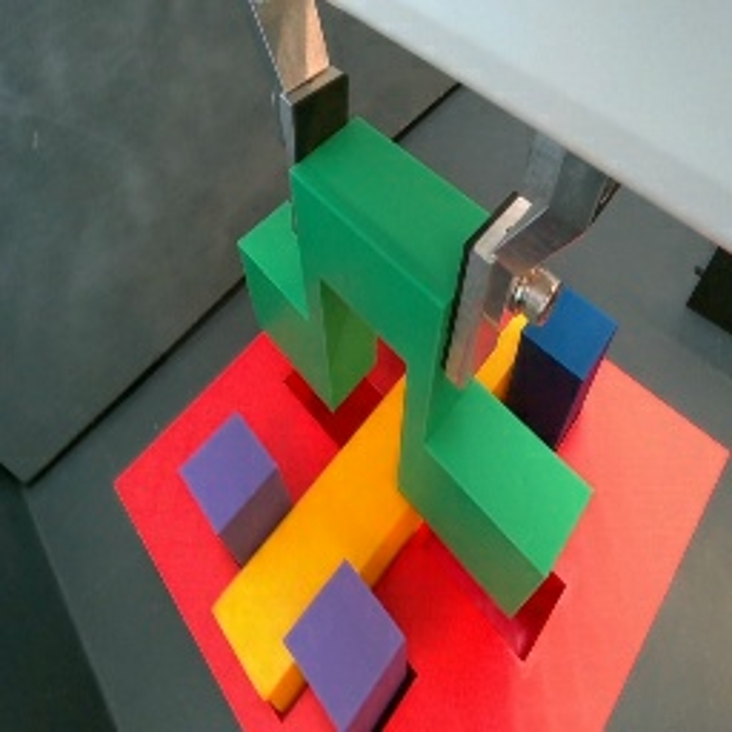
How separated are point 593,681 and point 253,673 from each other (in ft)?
0.46

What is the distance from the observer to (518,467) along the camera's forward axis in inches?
6.45

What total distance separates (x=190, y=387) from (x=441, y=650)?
232mm

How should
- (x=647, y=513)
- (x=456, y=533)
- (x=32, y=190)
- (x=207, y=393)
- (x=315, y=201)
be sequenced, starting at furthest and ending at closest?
(x=32, y=190)
(x=207, y=393)
(x=647, y=513)
(x=456, y=533)
(x=315, y=201)

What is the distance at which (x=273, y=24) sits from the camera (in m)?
0.13

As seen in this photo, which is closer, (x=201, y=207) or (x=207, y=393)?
(x=207, y=393)

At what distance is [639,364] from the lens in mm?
309

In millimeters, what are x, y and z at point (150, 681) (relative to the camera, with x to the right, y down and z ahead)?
(-116, 132, 249)

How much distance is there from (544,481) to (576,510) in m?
0.01

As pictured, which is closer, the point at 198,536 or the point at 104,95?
the point at 198,536

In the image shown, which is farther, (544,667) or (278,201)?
(278,201)

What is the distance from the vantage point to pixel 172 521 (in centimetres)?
23.2

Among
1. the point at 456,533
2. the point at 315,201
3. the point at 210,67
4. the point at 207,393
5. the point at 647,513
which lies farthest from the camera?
the point at 210,67

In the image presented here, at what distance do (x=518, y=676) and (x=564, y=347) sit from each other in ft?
0.35

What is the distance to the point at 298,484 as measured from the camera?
0.772 ft

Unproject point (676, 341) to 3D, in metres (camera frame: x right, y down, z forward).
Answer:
(0.226, -0.015, 0.314)

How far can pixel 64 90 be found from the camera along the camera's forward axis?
31.2 centimetres

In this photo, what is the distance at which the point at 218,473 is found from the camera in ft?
0.59

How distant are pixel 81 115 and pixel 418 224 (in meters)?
0.30

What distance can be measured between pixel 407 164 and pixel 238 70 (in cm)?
28.0

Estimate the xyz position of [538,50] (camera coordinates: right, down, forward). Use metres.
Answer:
(0.026, -0.034, 0.063)

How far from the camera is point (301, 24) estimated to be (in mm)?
140

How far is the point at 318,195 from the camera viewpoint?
14.2 centimetres
